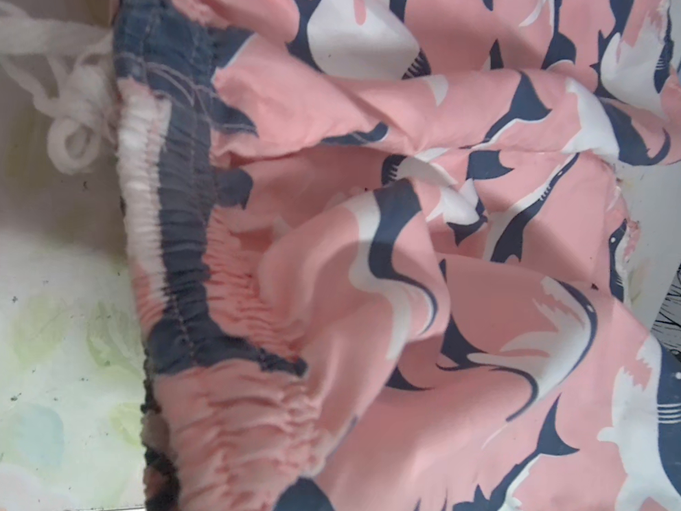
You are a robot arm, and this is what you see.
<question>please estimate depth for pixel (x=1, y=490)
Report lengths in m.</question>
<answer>approx. 0.153 m</answer>
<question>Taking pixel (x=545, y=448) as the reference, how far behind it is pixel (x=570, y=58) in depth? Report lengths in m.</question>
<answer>approx. 0.091 m</answer>
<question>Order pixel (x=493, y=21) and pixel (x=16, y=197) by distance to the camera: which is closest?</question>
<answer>pixel (x=16, y=197)</answer>
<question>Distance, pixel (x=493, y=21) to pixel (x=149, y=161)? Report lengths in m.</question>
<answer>approx. 0.231 m</answer>
